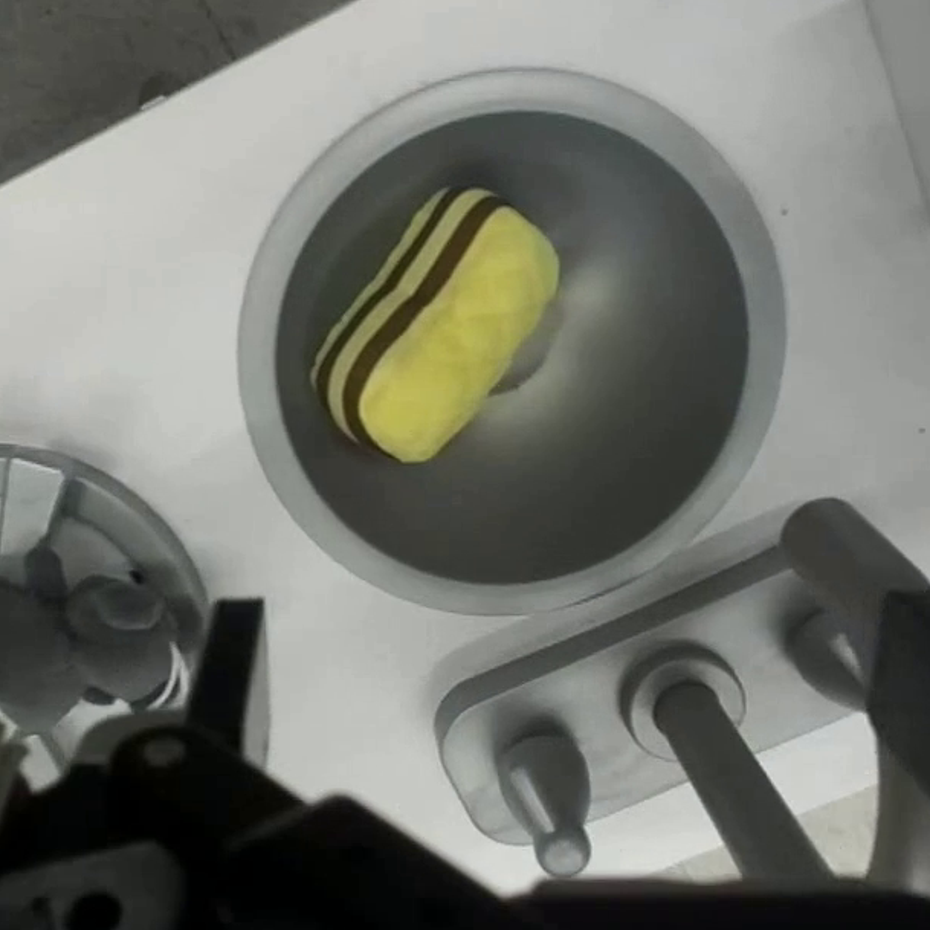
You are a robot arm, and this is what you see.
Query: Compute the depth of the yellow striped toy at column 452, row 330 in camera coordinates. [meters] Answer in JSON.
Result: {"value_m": 0.348}
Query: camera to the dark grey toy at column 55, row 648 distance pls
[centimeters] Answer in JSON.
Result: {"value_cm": 32.8}
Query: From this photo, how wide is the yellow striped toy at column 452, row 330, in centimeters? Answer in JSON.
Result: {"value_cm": 5.3}
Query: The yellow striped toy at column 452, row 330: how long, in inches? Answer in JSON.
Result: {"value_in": 3.4}
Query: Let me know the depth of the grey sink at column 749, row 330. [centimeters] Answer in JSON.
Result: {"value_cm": 35.1}
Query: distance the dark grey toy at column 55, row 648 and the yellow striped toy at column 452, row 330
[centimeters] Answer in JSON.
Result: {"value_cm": 15.3}
